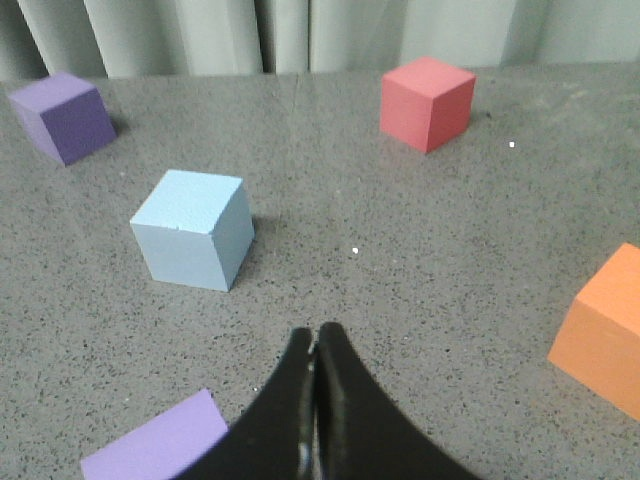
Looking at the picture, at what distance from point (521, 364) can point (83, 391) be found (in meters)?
0.271

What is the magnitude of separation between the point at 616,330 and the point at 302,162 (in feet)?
0.963

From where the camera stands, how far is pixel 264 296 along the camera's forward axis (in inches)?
13.93

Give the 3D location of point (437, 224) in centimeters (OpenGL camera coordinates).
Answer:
(9.7, 0.3, -39.7)

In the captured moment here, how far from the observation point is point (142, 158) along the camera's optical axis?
48.4cm

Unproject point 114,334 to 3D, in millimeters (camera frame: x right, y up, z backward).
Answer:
(-137, -72, -336)

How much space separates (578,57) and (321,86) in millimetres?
325

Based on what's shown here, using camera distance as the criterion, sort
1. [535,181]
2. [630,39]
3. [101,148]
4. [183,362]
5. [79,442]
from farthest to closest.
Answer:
[630,39] > [101,148] > [535,181] > [183,362] > [79,442]

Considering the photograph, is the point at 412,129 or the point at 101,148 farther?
the point at 101,148

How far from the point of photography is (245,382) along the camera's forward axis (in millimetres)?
306

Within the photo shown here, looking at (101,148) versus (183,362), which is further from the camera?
(101,148)

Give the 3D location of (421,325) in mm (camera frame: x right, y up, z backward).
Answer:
(70, -65, -329)

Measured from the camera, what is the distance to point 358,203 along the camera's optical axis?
0.420 m

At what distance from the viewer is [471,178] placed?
17.19 inches

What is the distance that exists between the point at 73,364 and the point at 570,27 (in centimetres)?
62.9

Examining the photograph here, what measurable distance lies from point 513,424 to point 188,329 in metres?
0.210

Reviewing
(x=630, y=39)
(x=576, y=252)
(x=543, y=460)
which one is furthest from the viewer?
(x=630, y=39)

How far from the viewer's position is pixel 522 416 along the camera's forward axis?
0.925 feet

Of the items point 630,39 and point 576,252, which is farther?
point 630,39

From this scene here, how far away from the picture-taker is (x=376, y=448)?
68mm

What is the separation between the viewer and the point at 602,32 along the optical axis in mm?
589

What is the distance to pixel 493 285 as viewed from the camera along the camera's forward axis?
35.0 centimetres

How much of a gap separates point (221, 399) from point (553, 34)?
0.574m
